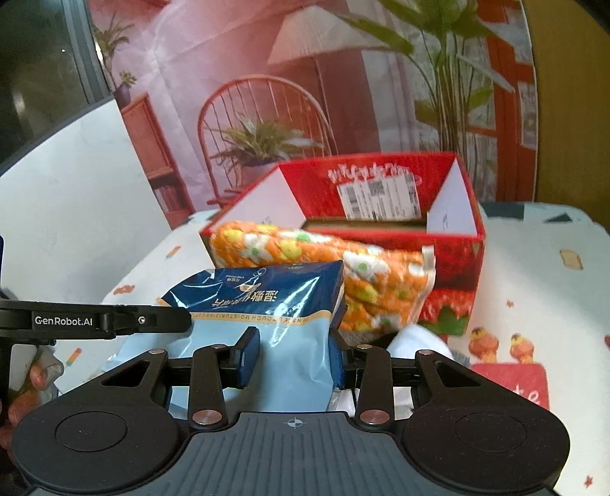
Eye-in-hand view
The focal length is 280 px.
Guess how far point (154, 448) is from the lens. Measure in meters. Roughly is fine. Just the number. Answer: 0.04
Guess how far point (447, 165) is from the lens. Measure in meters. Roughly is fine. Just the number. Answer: 0.36
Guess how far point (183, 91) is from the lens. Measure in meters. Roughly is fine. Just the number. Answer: 0.70
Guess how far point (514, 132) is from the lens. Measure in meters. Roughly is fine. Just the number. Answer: 0.43
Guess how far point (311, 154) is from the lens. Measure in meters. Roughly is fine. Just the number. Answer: 0.70
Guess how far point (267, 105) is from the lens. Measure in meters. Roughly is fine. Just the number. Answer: 0.65
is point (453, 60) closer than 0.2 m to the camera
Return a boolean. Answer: False
